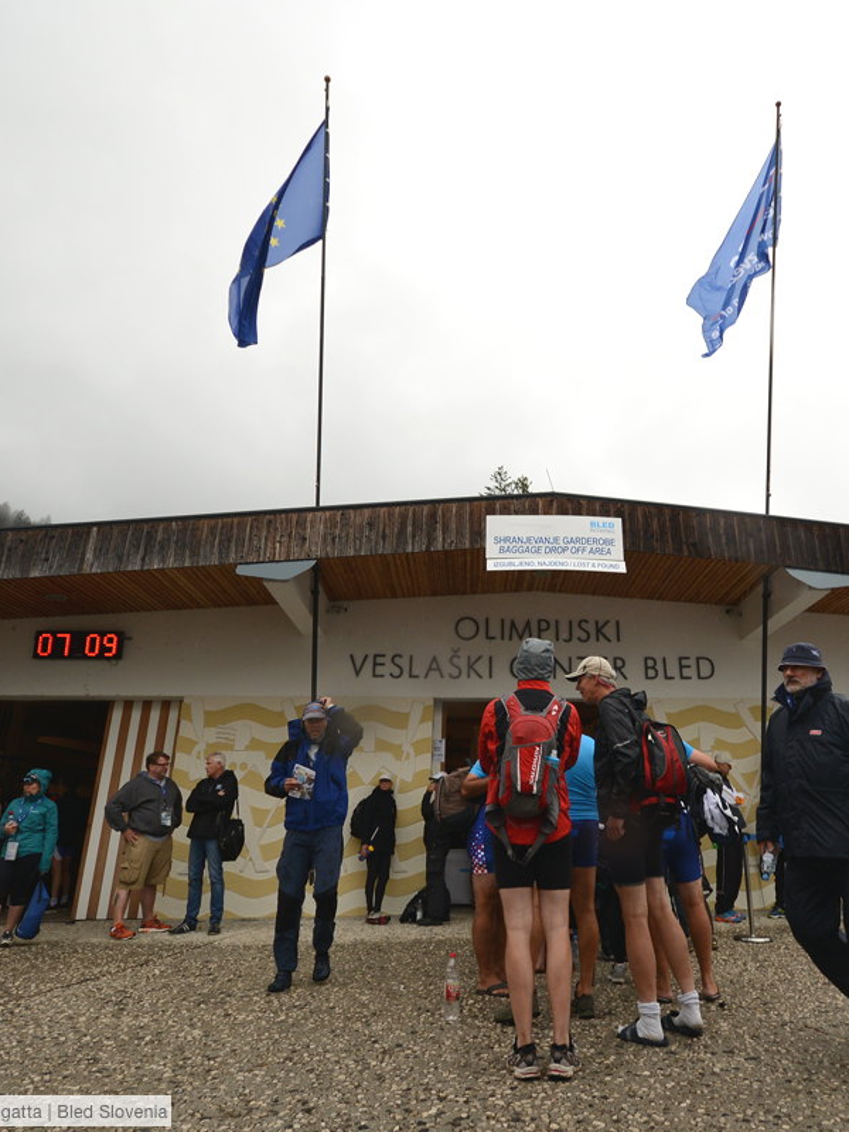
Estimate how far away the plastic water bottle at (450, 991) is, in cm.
420.7
